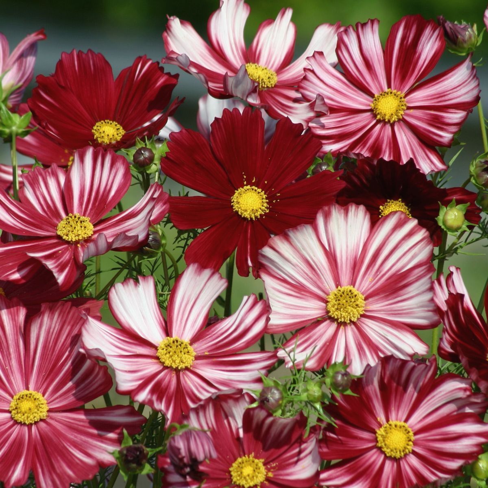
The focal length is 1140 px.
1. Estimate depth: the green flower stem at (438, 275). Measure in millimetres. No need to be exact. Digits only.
453
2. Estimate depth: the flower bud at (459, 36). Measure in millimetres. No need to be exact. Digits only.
502
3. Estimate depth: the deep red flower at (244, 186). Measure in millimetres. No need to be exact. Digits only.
470
